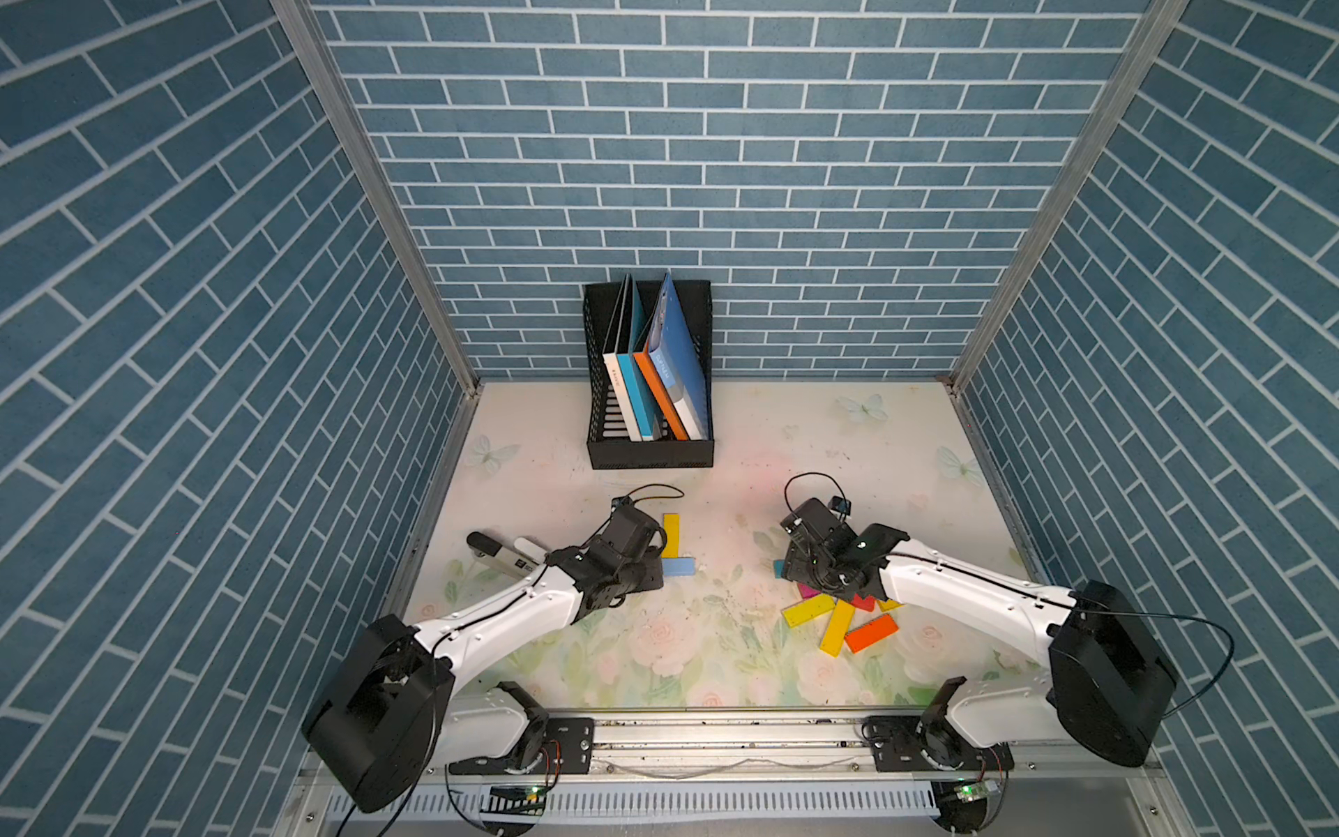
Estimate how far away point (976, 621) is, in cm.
51.5
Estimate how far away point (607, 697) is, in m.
0.802
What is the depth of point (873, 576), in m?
0.598
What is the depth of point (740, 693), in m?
0.806
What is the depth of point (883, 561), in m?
0.588
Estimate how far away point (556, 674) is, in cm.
82.2
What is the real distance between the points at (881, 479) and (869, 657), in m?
0.365
